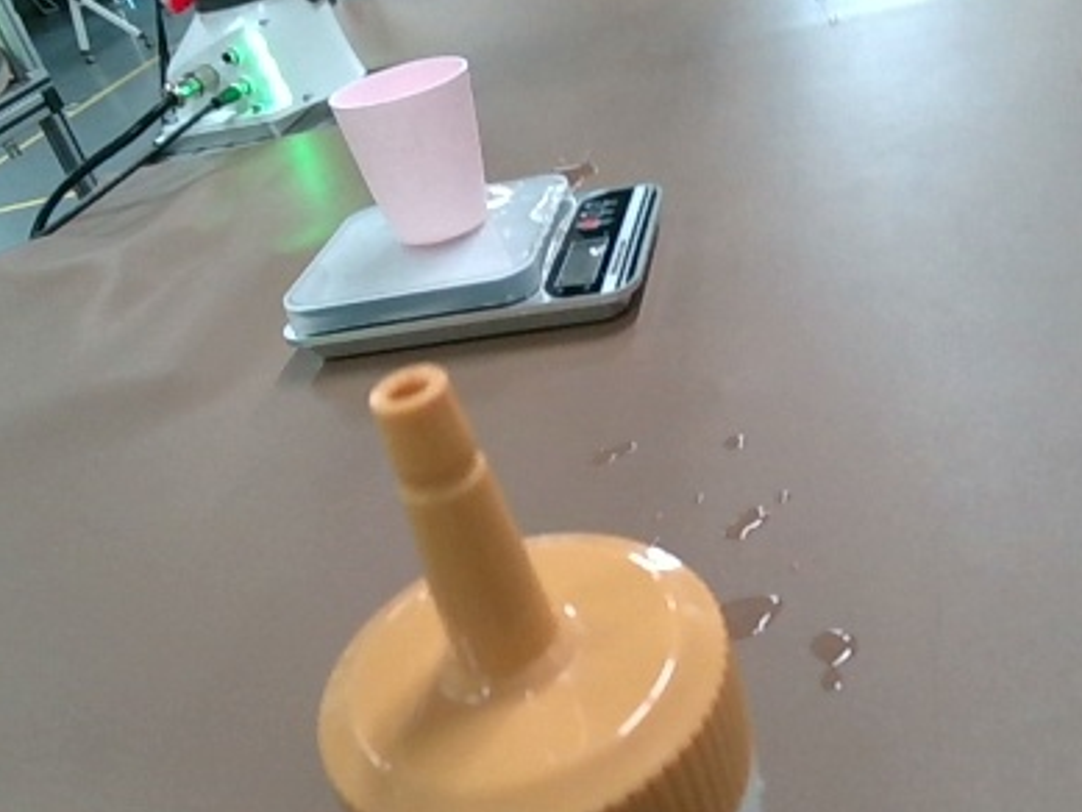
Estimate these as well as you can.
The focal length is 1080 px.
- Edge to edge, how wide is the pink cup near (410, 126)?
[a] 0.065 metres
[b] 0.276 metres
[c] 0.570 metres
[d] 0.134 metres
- a
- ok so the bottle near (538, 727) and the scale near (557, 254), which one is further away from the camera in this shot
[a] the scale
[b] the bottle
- a
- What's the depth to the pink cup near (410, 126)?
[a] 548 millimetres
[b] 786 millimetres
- a
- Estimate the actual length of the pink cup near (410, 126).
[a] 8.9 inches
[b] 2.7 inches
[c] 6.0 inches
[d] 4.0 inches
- d
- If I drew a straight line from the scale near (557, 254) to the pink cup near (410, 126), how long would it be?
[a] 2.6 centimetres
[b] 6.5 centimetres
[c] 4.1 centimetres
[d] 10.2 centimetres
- d
